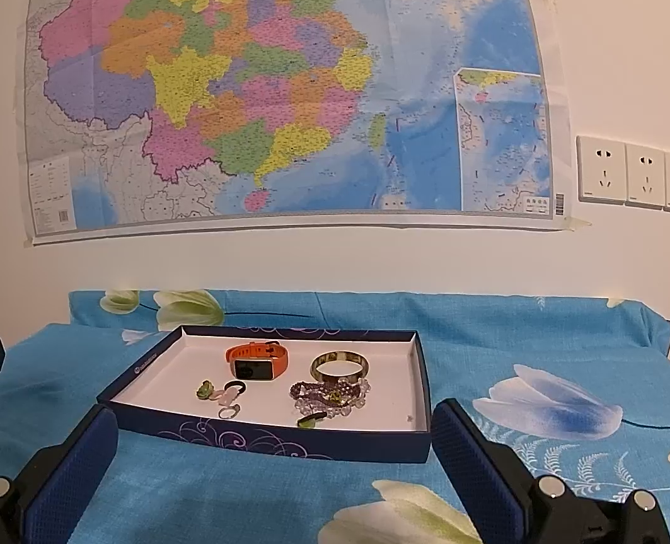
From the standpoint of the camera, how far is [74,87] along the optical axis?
517 millimetres

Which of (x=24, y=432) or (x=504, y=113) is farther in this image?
(x=504, y=113)

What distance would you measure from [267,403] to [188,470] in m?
0.110

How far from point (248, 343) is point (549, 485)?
40.5cm

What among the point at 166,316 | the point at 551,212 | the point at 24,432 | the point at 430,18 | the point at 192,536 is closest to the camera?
the point at 192,536

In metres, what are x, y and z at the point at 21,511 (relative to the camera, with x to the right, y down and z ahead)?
(-0.057, 0.045, 0.044)

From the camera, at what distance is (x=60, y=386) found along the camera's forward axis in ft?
1.167

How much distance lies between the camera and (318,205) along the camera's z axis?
51.6cm

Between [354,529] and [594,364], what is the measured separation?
356 millimetres

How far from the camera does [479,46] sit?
428mm

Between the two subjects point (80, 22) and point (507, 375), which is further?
point (80, 22)

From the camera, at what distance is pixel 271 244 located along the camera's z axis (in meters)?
0.540

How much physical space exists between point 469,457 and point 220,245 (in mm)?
515

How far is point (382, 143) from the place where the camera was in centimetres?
48.3

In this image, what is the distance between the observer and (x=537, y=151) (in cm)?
45.3

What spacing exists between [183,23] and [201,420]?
1.797 ft

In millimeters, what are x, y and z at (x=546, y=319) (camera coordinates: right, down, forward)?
(296, 60, 478)

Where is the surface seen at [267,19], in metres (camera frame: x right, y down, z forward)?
(-0.078, -0.356, 0.453)

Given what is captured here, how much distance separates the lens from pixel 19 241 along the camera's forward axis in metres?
0.617

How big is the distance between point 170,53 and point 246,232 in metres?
0.309

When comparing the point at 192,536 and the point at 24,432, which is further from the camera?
the point at 24,432

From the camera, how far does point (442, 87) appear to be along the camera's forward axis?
452 millimetres

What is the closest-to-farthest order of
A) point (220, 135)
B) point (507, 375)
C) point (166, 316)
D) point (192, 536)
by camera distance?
point (192, 536), point (507, 375), point (220, 135), point (166, 316)
